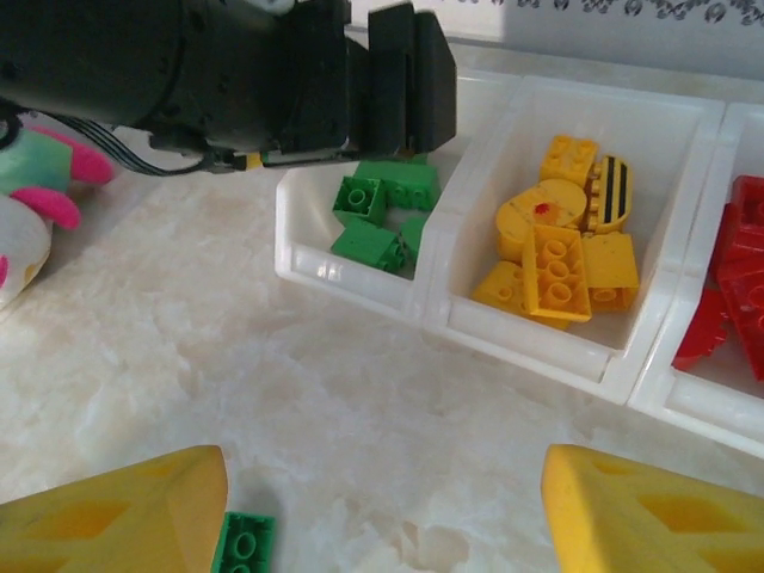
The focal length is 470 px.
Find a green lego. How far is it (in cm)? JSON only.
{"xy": [364, 244], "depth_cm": 33.3}
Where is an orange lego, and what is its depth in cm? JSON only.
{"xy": [553, 256], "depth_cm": 28.4}
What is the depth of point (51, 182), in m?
0.440
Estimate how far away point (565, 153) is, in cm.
32.5
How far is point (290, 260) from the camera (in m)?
0.334
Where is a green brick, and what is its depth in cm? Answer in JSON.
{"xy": [362, 199], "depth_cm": 36.2}
